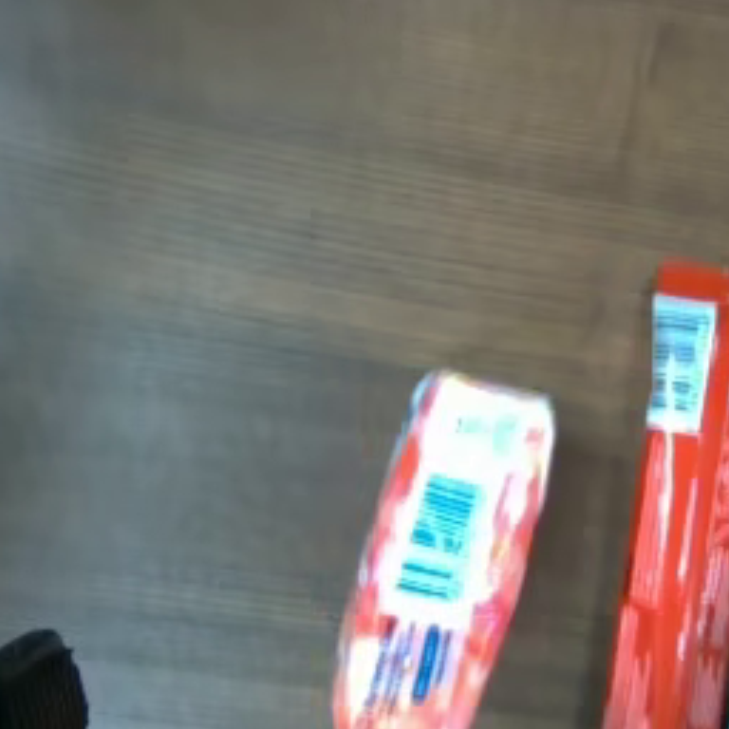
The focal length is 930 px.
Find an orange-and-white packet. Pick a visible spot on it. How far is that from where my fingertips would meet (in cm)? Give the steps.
Where the fingertips would meet: pixel (485, 682), depth ≈ 9.5 cm
Orange-and-white packet: pixel (431, 605), depth ≈ 17.7 cm
Ahead = object depth - fingertip depth = 17.7 - 9.5 = 8.2 cm
Right of the fingertips ≈ -1.1 cm
Down from the fingertips ≈ 1.4 cm
Total distance = sqrt(ahead^2 + right^2 + down^2) = sqrt(8.2^2 + (-1.1)^2 + 1.4^2) = 8.4 cm
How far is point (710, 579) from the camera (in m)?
0.22
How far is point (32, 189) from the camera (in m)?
0.23
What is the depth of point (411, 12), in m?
0.24
